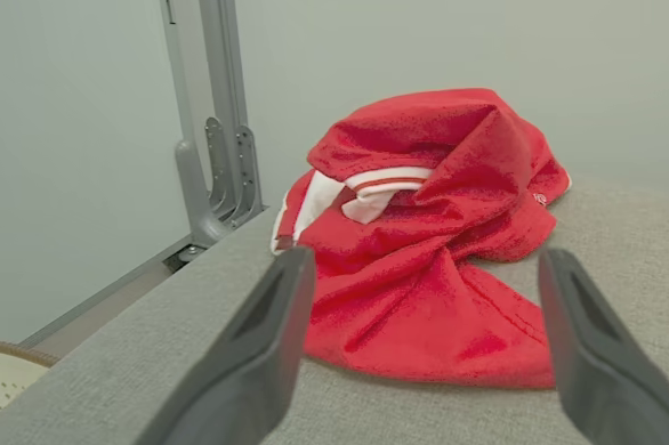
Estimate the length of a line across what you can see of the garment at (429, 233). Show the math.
Physical size ≈ 19.0 cm
Opposite edges: (277, 221), (542, 242)
Size in pixels = √((542 - 277)² + (242 - 221)²) = 266 px
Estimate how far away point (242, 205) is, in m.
1.055
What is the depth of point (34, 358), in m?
0.600
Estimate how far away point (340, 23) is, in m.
0.865
